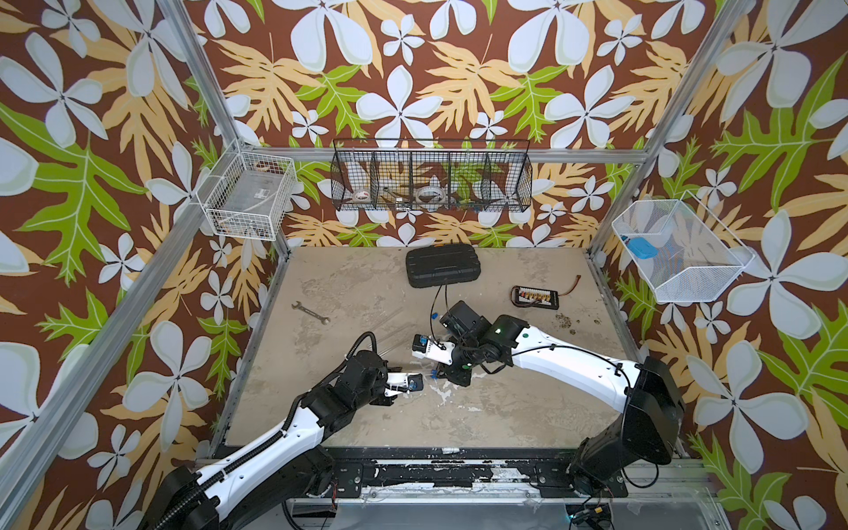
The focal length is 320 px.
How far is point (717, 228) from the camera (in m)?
0.73
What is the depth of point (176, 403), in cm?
71.9
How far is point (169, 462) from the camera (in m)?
0.70
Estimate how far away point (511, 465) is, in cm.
78.4
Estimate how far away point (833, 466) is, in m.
0.52
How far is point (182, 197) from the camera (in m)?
0.74
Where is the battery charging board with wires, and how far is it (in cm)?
(522, 295), 107.9 cm
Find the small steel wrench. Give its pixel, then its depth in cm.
(298, 305), 107.4 cm
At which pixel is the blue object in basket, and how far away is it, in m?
(642, 248), 0.872 m
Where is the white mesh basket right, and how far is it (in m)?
(686, 256), 0.826 m
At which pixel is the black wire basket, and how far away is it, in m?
(391, 175), 1.018 m
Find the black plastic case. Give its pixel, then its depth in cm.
(437, 264), 110.2 cm
